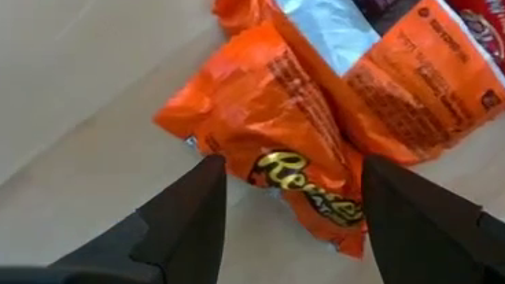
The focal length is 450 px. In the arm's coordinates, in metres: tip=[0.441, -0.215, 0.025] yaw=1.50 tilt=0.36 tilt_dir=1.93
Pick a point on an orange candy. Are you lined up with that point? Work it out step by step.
Orange candy: pixel (308, 205)
Where the gripper would land: (295, 173)
Error right in the picture ≈ 0.005 m
Error up in the picture ≈ -0.011 m
Picture right, in the arm's axes = (cos(yaw), sin(yaw)) = (cos(1.50), sin(1.50)) = (0.071, 0.997)
Picture up, in the arm's axes = (-sin(yaw), cos(yaw)) = (-0.997, 0.071)
Move = error right × picture right + error up × picture up = 0.005 × (0.071, 0.997) + (-0.011) × (-0.997, 0.071) = (0.011, 0.004) m
New position = tip + move = (0.441, -0.215) + (0.011, 0.004) = (0.452, -0.211) m
Distance to move = √(0.011² + 0.004²) = 0.012 m
Lined up (within 0.02 m)? 0.012 < 0.02, so yes
